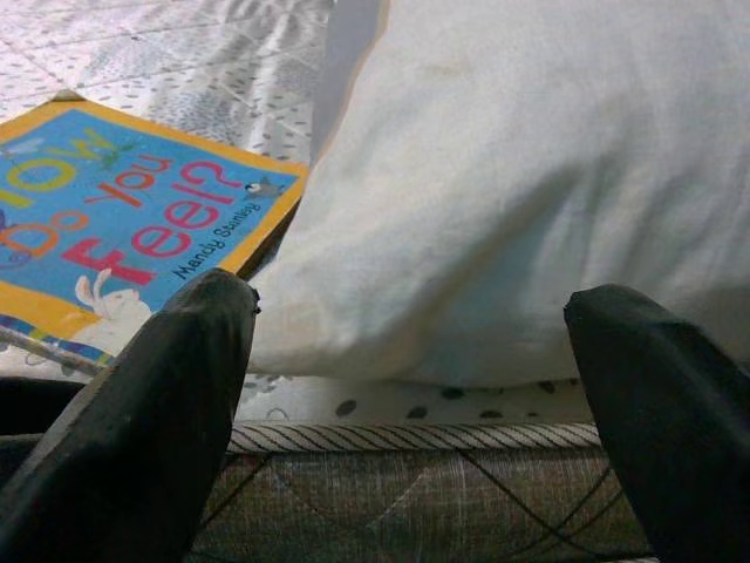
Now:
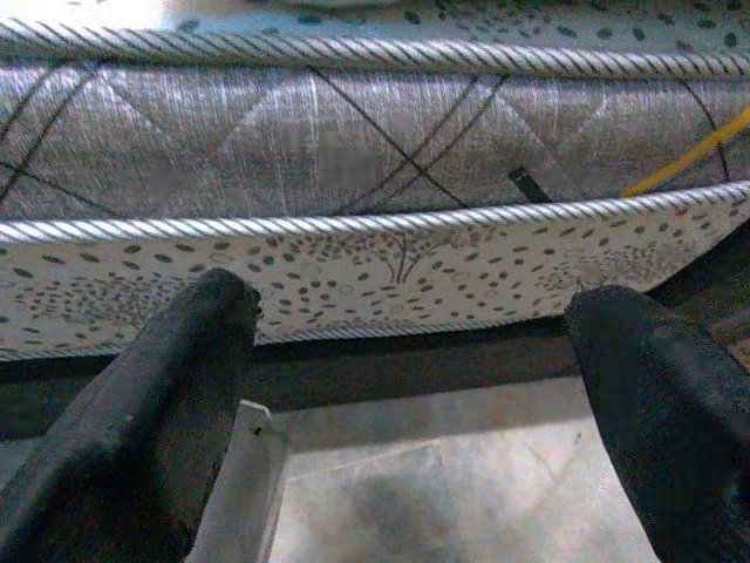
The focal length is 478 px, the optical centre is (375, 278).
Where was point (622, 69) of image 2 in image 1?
out of view
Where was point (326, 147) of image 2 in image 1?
[471, 525]
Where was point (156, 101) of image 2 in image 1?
[316, 488]
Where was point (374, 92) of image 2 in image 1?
[519, 471]
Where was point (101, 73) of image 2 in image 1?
[270, 463]
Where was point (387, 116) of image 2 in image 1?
[532, 494]
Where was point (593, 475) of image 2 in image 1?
out of view
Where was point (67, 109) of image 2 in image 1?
[236, 497]
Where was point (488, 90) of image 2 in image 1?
hidden
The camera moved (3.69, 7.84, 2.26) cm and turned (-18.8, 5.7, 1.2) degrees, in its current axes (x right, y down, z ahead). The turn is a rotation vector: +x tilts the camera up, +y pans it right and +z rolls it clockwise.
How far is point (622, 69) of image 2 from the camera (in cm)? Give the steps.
In image 1: out of view, so can't triangulate
Estimated depth ≈ 18.7 cm
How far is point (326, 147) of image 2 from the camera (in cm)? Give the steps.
In image 1: (471, 525)
Lens distortion: small
With the camera's turn undone = (471, 525) rotated by (18.8, -5.7, -1.2) degrees = (418, 346)
Disparity in y = 346 - 147 = 199 px
Pixels from centre = 346 - 278 = 68 px
Depth = (focal length * move down - pixels from centre * move ahead) / disparity = (478 * 7.84 - 68 * 2.26) / 199 = (3747.52 - 153.68) / 199 = 3593.84 / 199 = 18.1 cm
